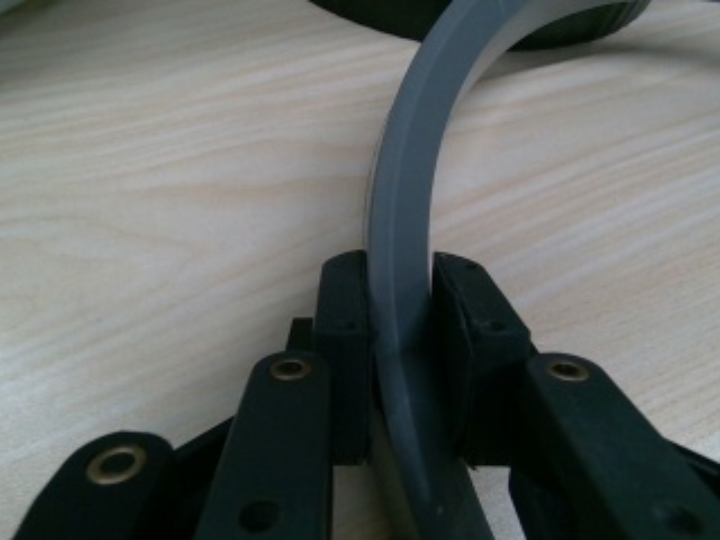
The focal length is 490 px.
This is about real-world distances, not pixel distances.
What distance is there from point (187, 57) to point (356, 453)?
146 mm

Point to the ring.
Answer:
(410, 145)

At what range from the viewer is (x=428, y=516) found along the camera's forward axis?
7.3 cm

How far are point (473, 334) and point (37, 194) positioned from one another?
0.395 ft

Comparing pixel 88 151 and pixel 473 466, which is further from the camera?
pixel 88 151

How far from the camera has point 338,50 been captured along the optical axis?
17.4cm

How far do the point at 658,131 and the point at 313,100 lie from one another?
11.9 centimetres

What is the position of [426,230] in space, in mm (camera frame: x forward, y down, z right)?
(95, -8, 13)

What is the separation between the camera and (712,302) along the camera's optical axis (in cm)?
13.3

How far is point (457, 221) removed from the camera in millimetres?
138

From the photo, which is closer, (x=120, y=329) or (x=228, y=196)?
(x=120, y=329)

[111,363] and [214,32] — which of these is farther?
[214,32]

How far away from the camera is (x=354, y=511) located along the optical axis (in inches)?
3.17

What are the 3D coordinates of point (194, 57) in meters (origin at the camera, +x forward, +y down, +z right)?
(0.165, -0.072, -0.056)

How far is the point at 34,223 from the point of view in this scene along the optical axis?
0.124 metres

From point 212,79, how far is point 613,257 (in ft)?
0.444

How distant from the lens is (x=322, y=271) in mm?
94

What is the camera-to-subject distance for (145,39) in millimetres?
167
